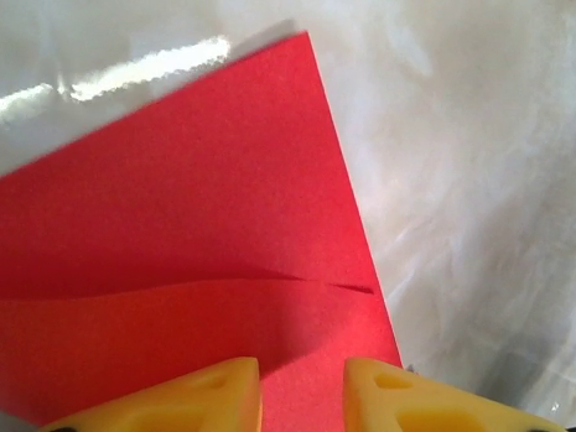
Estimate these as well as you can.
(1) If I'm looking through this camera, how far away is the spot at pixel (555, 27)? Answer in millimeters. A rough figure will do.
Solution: Somewhere near 149 mm.
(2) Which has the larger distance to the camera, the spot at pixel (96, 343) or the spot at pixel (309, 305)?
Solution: The more distant is the spot at pixel (309, 305).
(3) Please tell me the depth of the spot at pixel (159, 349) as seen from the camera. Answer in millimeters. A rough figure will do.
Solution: Somewhere near 79 mm.
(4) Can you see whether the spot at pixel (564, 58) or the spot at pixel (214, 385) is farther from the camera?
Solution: The spot at pixel (564, 58) is more distant.
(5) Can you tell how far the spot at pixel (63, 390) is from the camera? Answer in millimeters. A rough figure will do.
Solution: About 71 mm.
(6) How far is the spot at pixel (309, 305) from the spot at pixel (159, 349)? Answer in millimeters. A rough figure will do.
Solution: Best guess: 32 mm.
